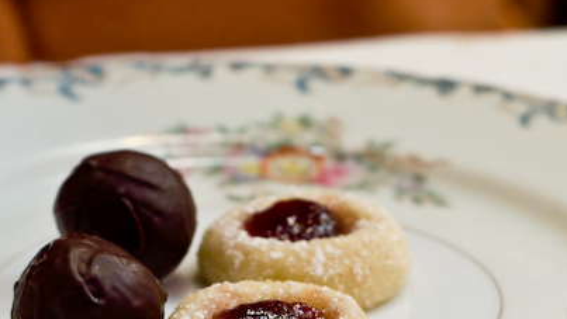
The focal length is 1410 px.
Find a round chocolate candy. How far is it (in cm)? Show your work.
Position in the image: (86, 307)
Edges: (11, 308), (163, 305)
Size in the image = √((163 - 11)² + (308 - 305)²) = 152 px
Physical size ≈ 2.8 cm
Depth = focal length · physical size / size in the image = 1410 · 2.8 / 152 = 26.0 cm
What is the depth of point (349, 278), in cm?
29.3
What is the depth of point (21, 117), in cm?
38.6
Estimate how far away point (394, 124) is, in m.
0.388
